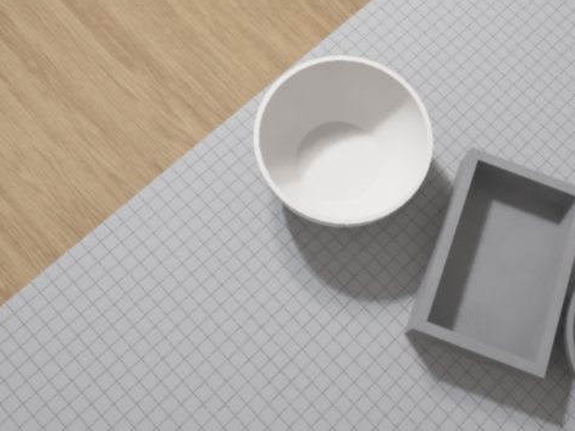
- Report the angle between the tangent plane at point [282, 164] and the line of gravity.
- 42 deg
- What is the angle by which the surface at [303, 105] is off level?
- 53 deg
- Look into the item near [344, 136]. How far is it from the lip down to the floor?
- 55 mm
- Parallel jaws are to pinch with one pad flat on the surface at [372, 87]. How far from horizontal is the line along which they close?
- 22 deg
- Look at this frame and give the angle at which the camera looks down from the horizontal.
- 75 deg
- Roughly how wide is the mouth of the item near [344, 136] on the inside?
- 123 mm
